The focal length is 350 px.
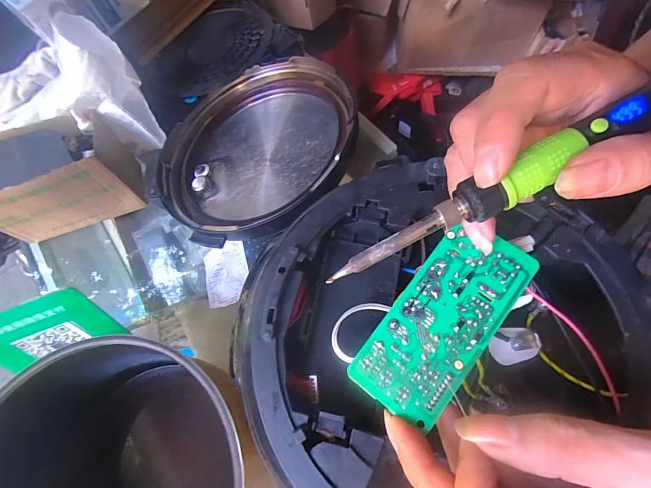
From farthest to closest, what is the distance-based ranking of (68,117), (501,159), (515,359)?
(68,117), (515,359), (501,159)

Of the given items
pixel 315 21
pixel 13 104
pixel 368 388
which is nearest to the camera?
pixel 368 388

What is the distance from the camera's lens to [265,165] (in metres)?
0.462

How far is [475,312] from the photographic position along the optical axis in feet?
0.603

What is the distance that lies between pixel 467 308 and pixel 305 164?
30.4 centimetres

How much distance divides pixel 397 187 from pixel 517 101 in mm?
101

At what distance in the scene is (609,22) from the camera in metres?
0.616

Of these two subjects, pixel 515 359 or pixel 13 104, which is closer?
pixel 515 359

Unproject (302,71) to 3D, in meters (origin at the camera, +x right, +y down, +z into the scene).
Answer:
(-0.031, -0.235, 0.473)

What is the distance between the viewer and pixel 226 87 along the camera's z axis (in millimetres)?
489

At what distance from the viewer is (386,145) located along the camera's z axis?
53.5cm

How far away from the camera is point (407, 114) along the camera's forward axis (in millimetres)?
1277

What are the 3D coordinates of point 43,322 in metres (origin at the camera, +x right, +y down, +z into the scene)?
(-0.258, 0.072, 0.317)

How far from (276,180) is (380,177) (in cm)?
23.0

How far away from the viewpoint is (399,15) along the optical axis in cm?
91.2

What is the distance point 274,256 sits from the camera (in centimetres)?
22.6

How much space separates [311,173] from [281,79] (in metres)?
0.171

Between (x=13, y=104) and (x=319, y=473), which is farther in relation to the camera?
(x=13, y=104)

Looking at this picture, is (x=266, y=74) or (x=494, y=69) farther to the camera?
(x=494, y=69)

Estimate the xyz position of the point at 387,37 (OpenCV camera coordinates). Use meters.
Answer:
(0.178, -0.589, 0.984)

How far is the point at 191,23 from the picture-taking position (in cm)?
55.1

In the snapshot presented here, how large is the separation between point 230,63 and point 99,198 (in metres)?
0.261

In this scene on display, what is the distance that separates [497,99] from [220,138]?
0.439m
